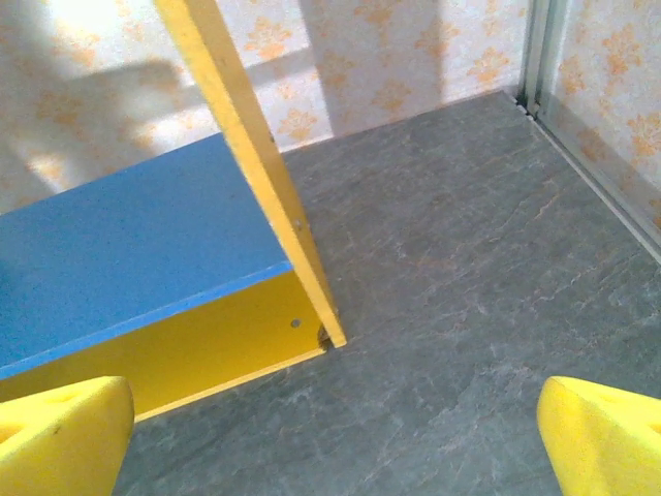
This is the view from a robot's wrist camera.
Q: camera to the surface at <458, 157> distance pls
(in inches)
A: 20.4
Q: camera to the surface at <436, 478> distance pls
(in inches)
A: 11.9
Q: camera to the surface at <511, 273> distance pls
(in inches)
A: 15.7
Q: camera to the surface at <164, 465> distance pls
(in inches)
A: 14.0
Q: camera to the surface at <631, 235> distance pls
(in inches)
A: 15.5
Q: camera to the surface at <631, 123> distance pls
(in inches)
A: 17.5
